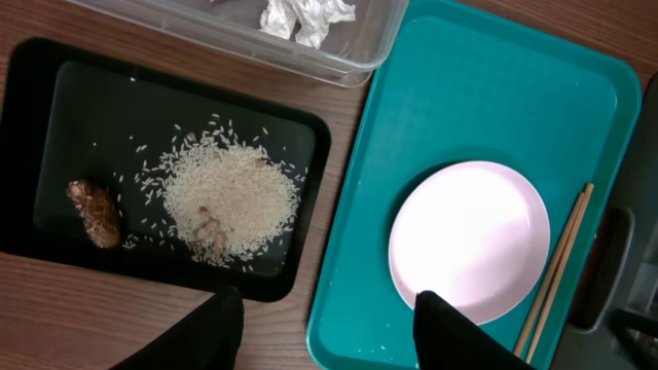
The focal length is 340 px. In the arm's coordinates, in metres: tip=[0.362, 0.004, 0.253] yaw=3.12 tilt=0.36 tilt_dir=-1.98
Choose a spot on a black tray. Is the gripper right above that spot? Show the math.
Black tray: pixel (85, 99)
Where the gripper would land: (294, 188)
Offset right in the picture ≈ -0.194 m
Offset up in the picture ≈ 0.087 m
Picture right, in the arm's axes = (cos(yaw), sin(yaw)) = (cos(3.12), sin(3.12)) = (-1.000, 0.022)
Picture up, in the arm's axes = (-sin(yaw), cos(yaw)) = (-0.022, -1.000)
Move = offset right · picture right + offset up · picture up = -0.194 · (-1.000, 0.022) + 0.087 · (-0.022, -1.000) = (0.192, -0.091) m
New position = tip + move = (0.362, 0.004) + (0.192, -0.091) = (0.554, -0.087) m
Length of the move = √(0.192² + (-0.091)²) = 0.212 m
Lined up (within 0.02 m)? 0.212 ≥ 0.02, so no
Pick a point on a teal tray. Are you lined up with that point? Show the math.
Teal tray: pixel (495, 93)
Where the gripper would land: (294, 188)
Offset right in the picture ≈ 0.219 m
Offset up in the picture ≈ 0.104 m
Picture right, in the arm's axes = (cos(yaw), sin(yaw)) = (cos(3.12), sin(3.12)) = (-1.000, 0.022)
Picture up, in the arm's axes = (-sin(yaw), cos(yaw)) = (-0.022, -1.000)
Move = offset right · picture right + offset up · picture up = 0.219 · (-1.000, 0.022) + 0.104 · (-0.022, -1.000) = (-0.221, -0.099) m
New position = tip + move = (0.362, 0.004) + (-0.221, -0.099) = (0.141, -0.095) m
Length of the move = √((-0.221)² + (-0.099)²) = 0.242 m
Lined up (within 0.02 m)? 0.242 ≥ 0.02, so no
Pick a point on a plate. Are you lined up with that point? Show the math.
Plate: pixel (469, 243)
Where the gripper would land: (294, 188)
Offset right in the picture ≈ 0.199 m
Offset up in the picture ≈ -0.065 m
Picture right, in the arm's axes = (cos(yaw), sin(yaw)) = (cos(3.12), sin(3.12)) = (-1.000, 0.022)
Picture up, in the arm's axes = (-sin(yaw), cos(yaw)) = (-0.022, -1.000)
Move = offset right · picture right + offset up · picture up = 0.199 · (-1.000, 0.022) + (-0.065) · (-0.022, -1.000) = (-0.198, 0.069) m
New position = tip + move = (0.362, 0.004) + (-0.198, 0.069) = (0.164, 0.073) m
Length of the move = √((-0.198)² + 0.069²) = 0.210 m
Lined up (within 0.02 m)? 0.210 ≥ 0.02, so no
